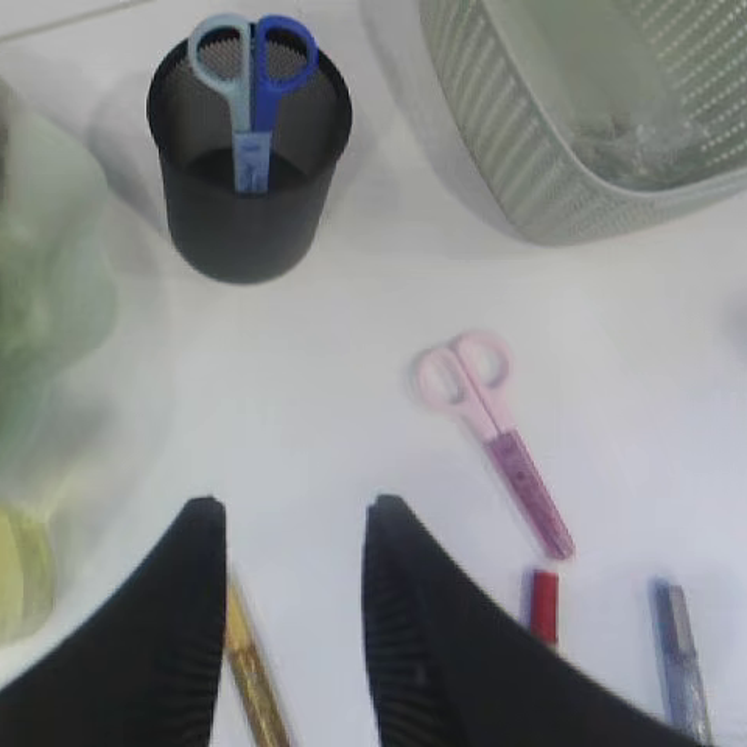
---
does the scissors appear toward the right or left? left
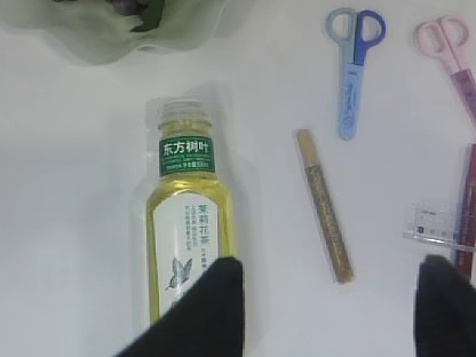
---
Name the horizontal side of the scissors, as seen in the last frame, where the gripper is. left
